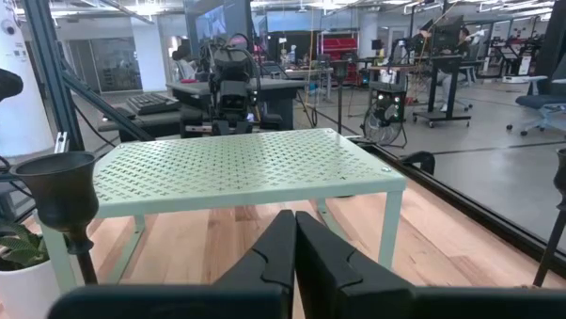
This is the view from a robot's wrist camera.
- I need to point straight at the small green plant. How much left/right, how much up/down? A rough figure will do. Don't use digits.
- Left: twenty-four centimetres, then down: twelve centimetres.
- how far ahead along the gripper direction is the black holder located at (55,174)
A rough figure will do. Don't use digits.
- Two centimetres.
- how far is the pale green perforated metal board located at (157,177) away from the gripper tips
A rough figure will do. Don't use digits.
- Twenty-three centimetres.
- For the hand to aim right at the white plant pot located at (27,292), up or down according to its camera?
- Down.
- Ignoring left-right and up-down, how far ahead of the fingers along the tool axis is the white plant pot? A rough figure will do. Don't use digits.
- Thirteen centimetres.
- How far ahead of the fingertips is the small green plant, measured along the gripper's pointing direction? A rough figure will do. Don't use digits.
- Fifteen centimetres.
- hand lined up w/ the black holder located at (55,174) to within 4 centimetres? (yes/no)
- No.
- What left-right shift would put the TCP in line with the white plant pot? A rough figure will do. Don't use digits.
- Left: twenty-three centimetres.
